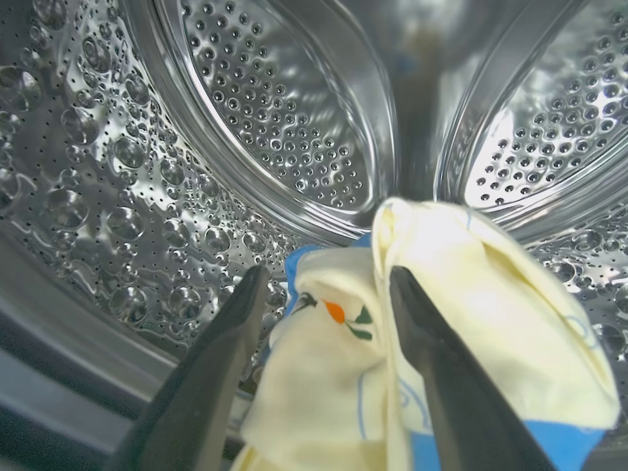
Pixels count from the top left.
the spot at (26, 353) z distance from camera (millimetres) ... 126
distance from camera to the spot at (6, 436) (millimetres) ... 104
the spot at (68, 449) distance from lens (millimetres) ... 114
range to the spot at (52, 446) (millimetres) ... 112
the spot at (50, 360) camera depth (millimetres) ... 132
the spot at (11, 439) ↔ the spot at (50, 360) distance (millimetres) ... 33
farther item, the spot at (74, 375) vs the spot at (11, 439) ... spot at (74, 375)
